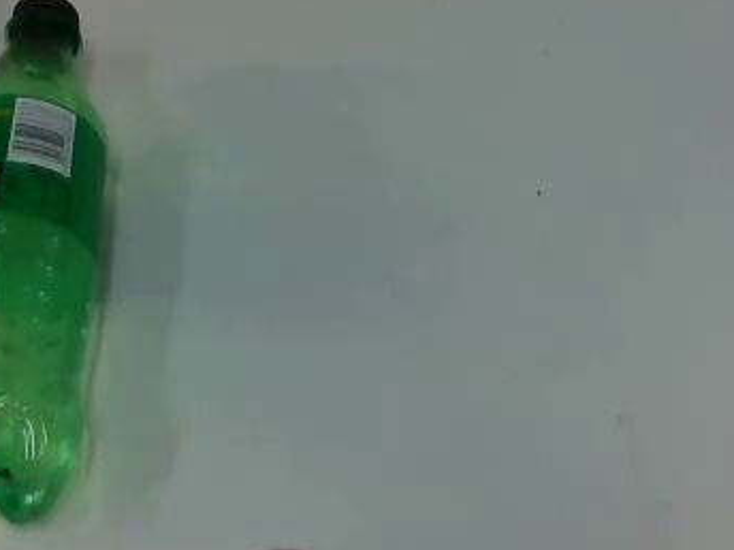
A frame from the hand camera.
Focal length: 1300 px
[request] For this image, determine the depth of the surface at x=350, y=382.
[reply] 47.6 centimetres.
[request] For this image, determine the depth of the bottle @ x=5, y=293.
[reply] 44.3 centimetres.
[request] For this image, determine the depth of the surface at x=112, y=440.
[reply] 46.5 centimetres.
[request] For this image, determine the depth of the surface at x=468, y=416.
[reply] 46.4 centimetres.
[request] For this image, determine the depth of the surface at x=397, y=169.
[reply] 54.5 centimetres.
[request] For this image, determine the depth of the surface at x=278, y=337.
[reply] 49.1 centimetres.
